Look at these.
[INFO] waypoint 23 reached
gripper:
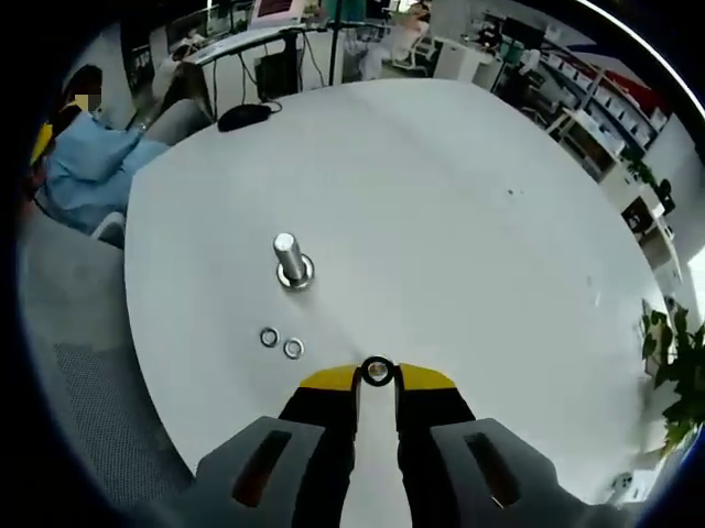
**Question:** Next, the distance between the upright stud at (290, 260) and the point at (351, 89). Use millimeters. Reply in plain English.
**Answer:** From the upright stud at (290, 260) to the point at (351, 89) it is 514 millimeters.

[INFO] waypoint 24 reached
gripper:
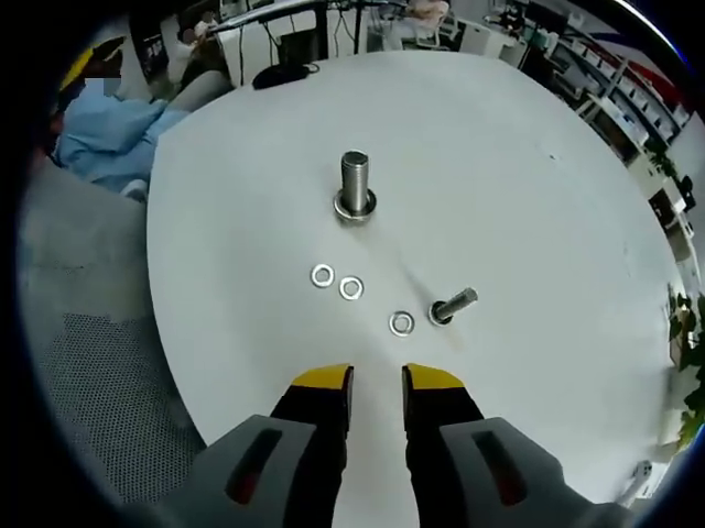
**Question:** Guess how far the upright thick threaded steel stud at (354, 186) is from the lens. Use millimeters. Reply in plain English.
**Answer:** The distance between the lens and the upright thick threaded steel stud at (354, 186) is 162 millimeters.

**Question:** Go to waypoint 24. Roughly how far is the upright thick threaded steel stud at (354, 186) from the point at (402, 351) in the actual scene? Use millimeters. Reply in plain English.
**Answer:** The distance from the upright thick threaded steel stud at (354, 186) to the point at (402, 351) is 126 millimeters.

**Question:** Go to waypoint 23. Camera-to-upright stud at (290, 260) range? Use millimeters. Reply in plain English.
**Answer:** The depth of the upright stud at (290, 260) is 175 millimeters.

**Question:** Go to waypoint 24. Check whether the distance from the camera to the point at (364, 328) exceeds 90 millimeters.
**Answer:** yes

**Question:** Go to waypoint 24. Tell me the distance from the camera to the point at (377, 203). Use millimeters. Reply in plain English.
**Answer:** The estimated depth of the point at (377, 203) from the camera is 211 millimeters.

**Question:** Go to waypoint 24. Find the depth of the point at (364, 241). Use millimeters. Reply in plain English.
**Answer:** The point at (364, 241) is at a depth of 195 millimeters.

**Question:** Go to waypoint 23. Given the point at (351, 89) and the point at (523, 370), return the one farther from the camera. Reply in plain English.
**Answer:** Comparing the point at (523, 370) and the point at (351, 89), the more distant object is the point at (351, 89).

